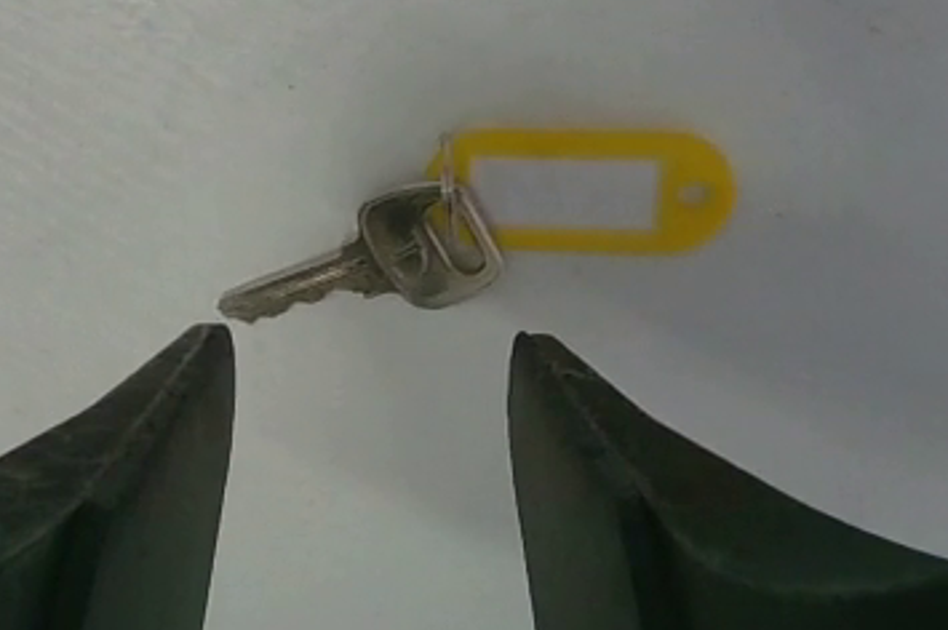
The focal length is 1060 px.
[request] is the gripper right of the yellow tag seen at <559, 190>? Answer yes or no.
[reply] No
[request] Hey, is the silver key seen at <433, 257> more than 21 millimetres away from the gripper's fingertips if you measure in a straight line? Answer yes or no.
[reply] Yes
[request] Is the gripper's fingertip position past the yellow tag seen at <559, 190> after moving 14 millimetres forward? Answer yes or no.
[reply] No
